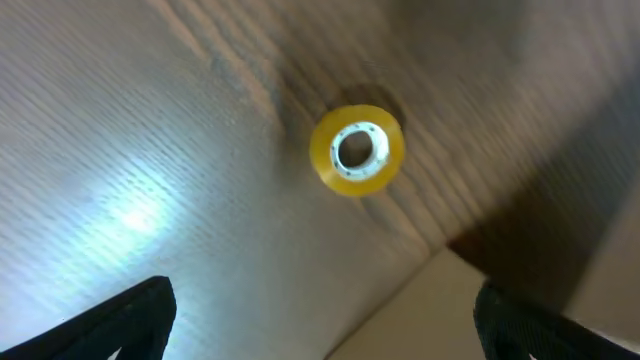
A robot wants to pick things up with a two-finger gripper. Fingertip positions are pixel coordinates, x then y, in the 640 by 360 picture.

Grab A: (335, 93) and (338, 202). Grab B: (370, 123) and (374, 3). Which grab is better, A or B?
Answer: A

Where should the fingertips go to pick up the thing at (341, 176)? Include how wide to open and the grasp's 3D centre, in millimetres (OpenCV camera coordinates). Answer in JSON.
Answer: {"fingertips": [[326, 202], [381, 91]], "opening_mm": 77, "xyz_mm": [20, -20, 205]}

